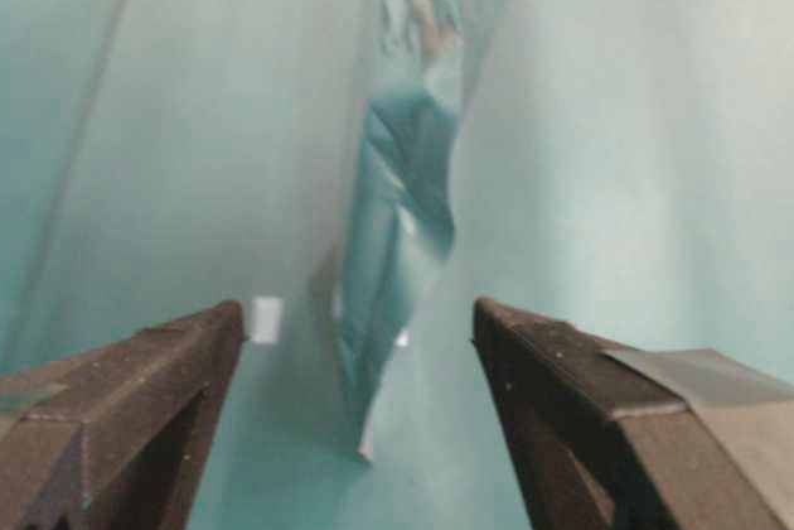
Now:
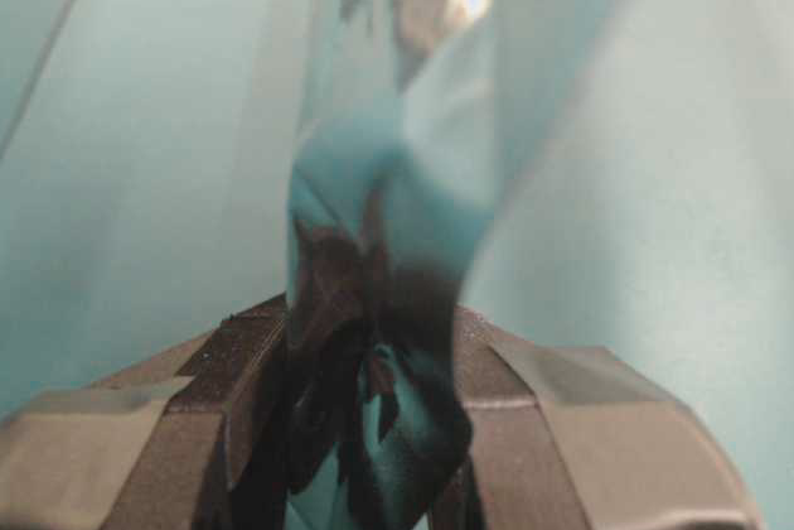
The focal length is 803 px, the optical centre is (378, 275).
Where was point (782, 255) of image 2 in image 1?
[656, 245]
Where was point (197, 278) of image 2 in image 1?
[262, 269]
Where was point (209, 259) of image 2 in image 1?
[270, 256]
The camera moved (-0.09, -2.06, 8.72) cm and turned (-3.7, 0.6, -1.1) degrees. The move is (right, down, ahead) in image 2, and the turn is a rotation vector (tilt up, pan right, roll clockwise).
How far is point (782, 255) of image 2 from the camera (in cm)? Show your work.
Same point in image 1: (656, 245)
Lens distortion: small
With the camera's turn undone = (656, 245) rotated by (3.7, -0.6, 1.1) degrees = (649, 198)
Shift in x = 649 − 782 = -133 px
Pixels from centre = 649 − 378 = 271 px
Depth = (focal length × move right − pixels from centre × move ahead) / shift = (803 × (-0.09) − 271 × 8.72) / (-133) = (-72.27 − 2363.12) / (-133) = -2435.39 / (-133) = 18.3 cm
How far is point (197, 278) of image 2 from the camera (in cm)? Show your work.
Same point in image 1: (262, 269)
Lens distortion: small
With the camera's turn undone = (262, 269) rotated by (3.7, -0.6, 1.1) degrees = (254, 215)
Shift in y = 215 − 278 = -63 px
Pixels from centre = 215 − 275 = -60 px
Depth = (focal length × move down − pixels from centre × move ahead) / shift = (803 × (-2.06) − (-60) × 8.72) / (-63) = (-1654.18 − (-523.2)) / (-63) = -1130.98 / (-63) = 18.0 cm
